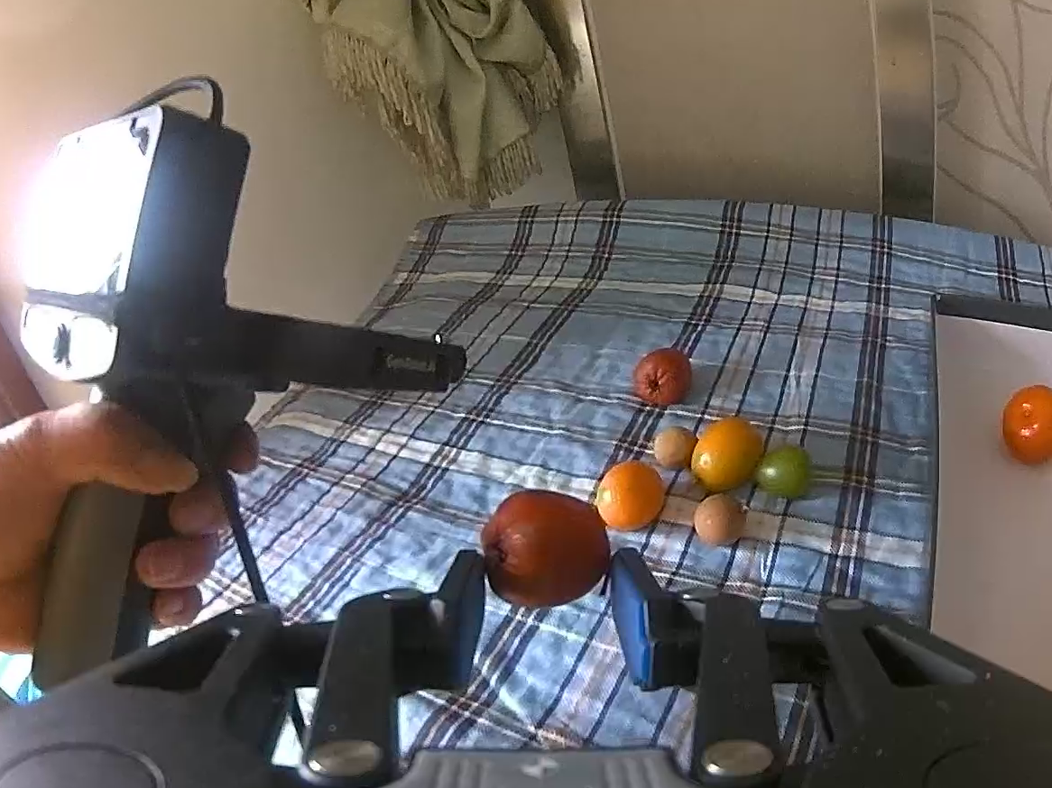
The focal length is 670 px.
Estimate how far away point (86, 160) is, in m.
0.165
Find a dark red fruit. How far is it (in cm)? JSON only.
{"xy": [544, 545], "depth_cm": 13.0}
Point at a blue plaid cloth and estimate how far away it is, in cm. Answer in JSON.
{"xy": [800, 313], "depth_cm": 44.7}
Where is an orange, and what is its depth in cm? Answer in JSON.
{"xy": [630, 492], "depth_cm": 31.1}
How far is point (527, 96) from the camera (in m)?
0.657
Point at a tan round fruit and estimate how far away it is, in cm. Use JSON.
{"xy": [675, 444], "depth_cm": 34.0}
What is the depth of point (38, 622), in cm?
16.6
